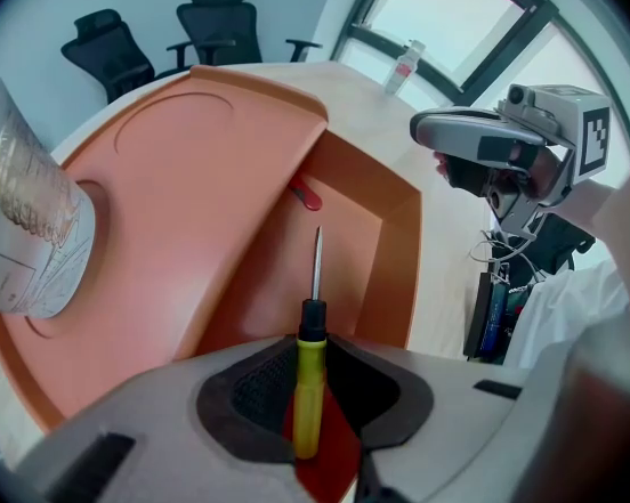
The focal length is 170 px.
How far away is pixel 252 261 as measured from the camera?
12.6 cm

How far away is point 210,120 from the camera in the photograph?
79 millimetres

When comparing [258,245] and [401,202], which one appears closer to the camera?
[258,245]

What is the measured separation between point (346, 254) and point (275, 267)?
0.209 ft

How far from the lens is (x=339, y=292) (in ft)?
0.46

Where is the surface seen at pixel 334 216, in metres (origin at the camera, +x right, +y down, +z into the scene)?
(0.019, -0.034, 0.163)

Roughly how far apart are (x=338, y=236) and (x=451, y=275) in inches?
7.24

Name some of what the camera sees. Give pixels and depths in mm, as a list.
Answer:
- screwdriver (309, 351): 94 mm

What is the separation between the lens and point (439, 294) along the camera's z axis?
7.41 inches

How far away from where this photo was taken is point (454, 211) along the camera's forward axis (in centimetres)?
27.5

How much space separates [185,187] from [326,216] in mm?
120

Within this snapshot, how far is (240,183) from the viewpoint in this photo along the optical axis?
0.07 meters

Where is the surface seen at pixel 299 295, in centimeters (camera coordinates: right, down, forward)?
(-1.2, 3.4, 12.9)

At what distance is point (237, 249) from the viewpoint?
2.43 inches

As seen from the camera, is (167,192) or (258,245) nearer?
(167,192)

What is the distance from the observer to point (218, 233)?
61mm

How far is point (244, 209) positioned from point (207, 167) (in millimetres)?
31

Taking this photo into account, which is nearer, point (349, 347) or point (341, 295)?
point (349, 347)
